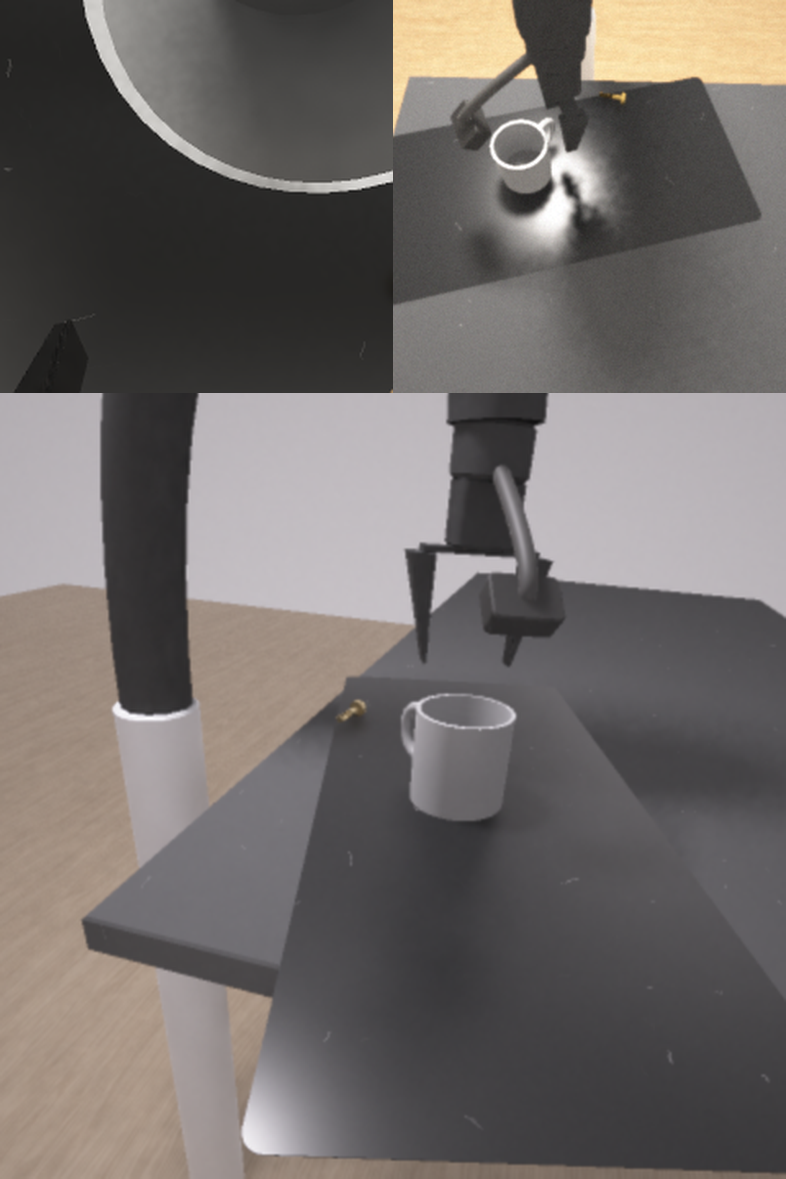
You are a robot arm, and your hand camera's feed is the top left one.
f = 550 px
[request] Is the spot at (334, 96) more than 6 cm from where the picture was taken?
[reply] yep
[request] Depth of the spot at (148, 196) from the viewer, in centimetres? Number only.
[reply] 24.2
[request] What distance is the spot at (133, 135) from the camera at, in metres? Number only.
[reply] 0.219
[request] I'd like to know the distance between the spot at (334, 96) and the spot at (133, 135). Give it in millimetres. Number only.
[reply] 100
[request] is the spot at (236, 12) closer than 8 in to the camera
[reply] yep
